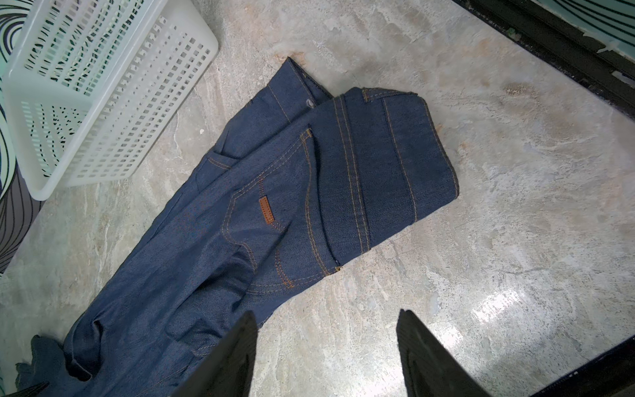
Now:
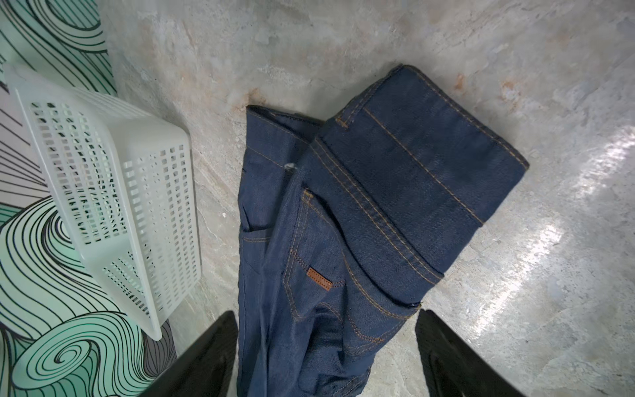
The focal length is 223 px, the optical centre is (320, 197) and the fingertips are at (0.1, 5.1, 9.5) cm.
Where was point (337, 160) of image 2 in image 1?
[347, 117]
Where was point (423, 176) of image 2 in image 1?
[397, 165]
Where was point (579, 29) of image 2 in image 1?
[508, 135]
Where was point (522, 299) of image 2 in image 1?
[410, 305]
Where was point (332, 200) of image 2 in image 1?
[327, 143]
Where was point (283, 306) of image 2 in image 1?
[216, 217]
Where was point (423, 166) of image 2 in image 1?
[400, 158]
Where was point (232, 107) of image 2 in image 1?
[274, 53]
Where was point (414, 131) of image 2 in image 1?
[405, 135]
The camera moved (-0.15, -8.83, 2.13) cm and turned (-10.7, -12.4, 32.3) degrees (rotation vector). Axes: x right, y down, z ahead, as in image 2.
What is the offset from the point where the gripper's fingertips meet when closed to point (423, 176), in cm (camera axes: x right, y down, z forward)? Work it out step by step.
Same point in image 1: (397, 165)
Lens distortion: small
With the camera's turn undone = (397, 165) rotated by (10.7, 12.4, -32.3) degrees = (413, 60)
Disparity in y = 60 - 176 = -116 px
Pixels from centre = 60 - 197 = -137 px
Depth = (focal length * move down - pixels from centre * move ahead) / disparity = (223 * (-8.83) - (-137) * 2.13) / (-116) = (-1969.09 - (-291.81)) / (-116) = -1677.28 / (-116) = 14.5 cm
Right of the camera = (x - centre x) * depth / focal length = (423 - 320) * 14.5 / 223 = 6.7 cm
Down from the camera = (y - centre y) * depth / focal length = (176 - 197) * 14.5 / 223 = -1.4 cm
From the fingertips = (right, down, depth) - fingertips = (6.7, -1.4, 14.5) - (0.1, 5.1, 9.5) = (6.6, -6.5, 5.0) cm
Would the fingertips close on that exact spot? no
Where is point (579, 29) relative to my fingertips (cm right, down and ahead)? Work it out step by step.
Same point in image 1: (508, 135)
Lens distortion: small
With the camera's turn undone = (508, 135) rotated by (10.7, 12.4, -32.3) degrees = (536, -81)
Disparity in y = -81 - 29 = -110 px
Pixels from centre = -81 - 197 = -278 px
Depth = (focal length * move down - pixels from centre * move ahead) / disparity = (223 * (-8.83) - (-278) * 2.13) / (-110) = (-1969.09 - (-592.14)) / (-110) = -1376.95 / (-110) = 12.5 cm
Right of the camera ~ 14.6 cm
Down from the camera ~ -8.9 cm
From the fingertips = (right, down, depth) - fingertips = (14.6, -8.9, 12.5) - (0.1, 5.1, 9.5) = (14.5, -14.0, 3.0) cm
Would the fingertips close on that exact spot? no
